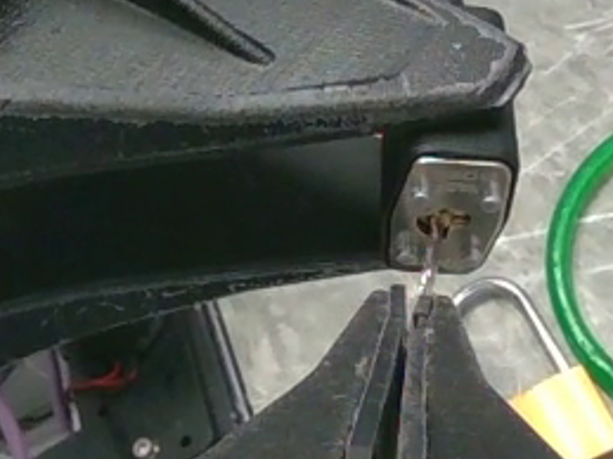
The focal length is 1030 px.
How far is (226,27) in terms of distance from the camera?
0.15 metres

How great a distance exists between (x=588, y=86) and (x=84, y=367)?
31.8 cm

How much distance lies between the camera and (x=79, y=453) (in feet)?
1.86

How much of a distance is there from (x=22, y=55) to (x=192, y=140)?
0.095ft

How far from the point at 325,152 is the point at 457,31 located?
0.114 feet

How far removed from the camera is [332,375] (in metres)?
0.11

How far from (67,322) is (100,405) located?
0.41 meters

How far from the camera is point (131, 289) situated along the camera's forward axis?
0.566ft

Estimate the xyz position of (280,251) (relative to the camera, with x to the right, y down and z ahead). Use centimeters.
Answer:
(-0.4, 0.4, 17.2)

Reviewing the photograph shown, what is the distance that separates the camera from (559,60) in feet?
1.90

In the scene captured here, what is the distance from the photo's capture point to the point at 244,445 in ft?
0.30

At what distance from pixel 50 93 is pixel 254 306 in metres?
0.45

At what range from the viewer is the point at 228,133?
144 millimetres

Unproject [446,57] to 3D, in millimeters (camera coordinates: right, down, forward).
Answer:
(20, -25, 146)

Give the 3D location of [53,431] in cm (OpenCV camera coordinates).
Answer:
(-13.4, 10.9, 58.3)

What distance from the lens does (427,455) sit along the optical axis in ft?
0.28

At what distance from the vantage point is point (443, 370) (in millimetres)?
108

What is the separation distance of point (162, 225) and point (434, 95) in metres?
0.05
